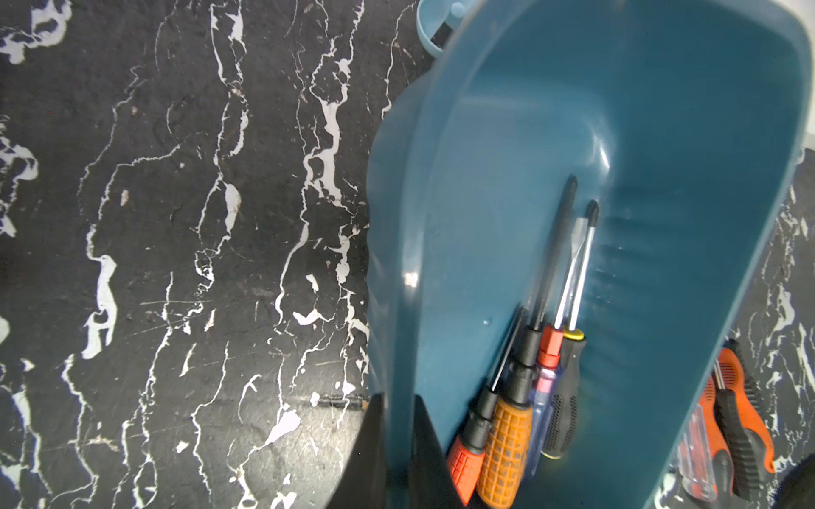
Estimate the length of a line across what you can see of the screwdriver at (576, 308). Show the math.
Actual size ≈ 15.5 cm
Edges: (556, 458), (592, 200)
Size in pixels = √((592 - 556)² + (458 - 200)²) = 260 px
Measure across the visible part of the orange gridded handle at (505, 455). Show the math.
Actual size ≈ 2.4 cm
Edges: (485, 450), (525, 460)
Size in pixels = √((525 - 485)² + (460 - 450)²) = 41 px
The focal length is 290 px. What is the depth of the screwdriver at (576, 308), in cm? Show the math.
Distance from the camera = focal length · actual size / size in pixels = 290 · 15.5 / 260 = 17.3 cm
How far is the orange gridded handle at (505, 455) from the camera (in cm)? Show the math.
Distance from the camera = focal length · actual size / size in pixels = 290 · 2.4 / 41 = 17.0 cm
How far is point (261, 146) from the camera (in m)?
0.173
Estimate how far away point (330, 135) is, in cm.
18.2
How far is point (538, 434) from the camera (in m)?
0.182
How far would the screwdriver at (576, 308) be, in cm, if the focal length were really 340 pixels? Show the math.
Distance from the camera = focal length · actual size / size in pixels = 340 · 15.5 / 260 = 20.3 cm
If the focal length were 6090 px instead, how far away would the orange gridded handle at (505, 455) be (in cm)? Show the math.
Distance from the camera = focal length · actual size / size in pixels = 6090 · 2.4 / 41 = 356.5 cm
